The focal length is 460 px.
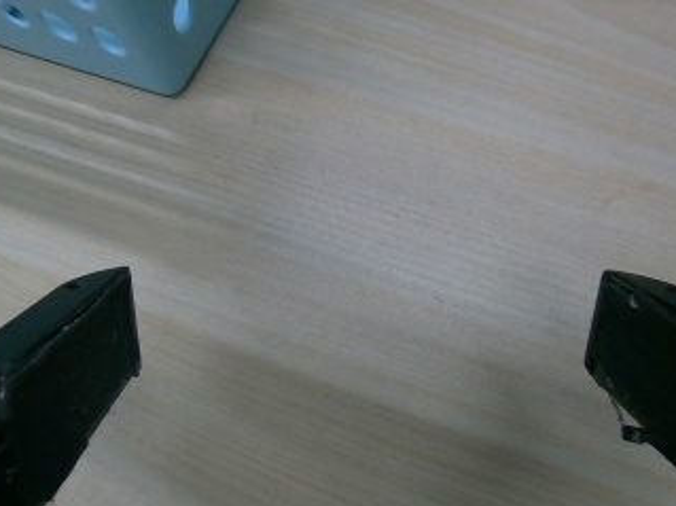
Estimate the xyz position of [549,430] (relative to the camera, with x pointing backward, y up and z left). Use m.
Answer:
(-0.111, -0.042, -0.050)

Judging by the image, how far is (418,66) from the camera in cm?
14.5

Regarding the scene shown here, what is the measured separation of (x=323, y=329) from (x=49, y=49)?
115 mm

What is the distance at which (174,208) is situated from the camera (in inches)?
5.00

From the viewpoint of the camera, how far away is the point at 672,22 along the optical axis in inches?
5.99

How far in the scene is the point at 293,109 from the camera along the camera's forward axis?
5.46 inches

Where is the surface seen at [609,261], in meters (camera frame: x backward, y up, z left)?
(-0.125, -0.002, -0.072)

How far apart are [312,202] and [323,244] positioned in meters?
0.013

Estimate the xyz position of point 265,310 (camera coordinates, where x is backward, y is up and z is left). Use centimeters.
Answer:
(-11.8, -1.5, 1.9)

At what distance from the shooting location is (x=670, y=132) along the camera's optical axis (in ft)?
0.455

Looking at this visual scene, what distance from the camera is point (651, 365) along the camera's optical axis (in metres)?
0.073

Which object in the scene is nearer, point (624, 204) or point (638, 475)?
point (638, 475)

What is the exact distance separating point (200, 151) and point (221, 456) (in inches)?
3.27

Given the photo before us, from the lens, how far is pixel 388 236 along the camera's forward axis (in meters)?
0.126

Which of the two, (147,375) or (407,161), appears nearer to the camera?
(147,375)

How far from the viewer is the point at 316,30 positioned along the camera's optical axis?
149mm

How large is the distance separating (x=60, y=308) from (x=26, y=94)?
0.351 feet

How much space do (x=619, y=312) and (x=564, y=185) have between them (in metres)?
0.063

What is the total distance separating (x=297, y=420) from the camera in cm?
11.0

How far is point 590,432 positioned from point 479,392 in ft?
0.088

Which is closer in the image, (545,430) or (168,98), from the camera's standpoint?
(545,430)
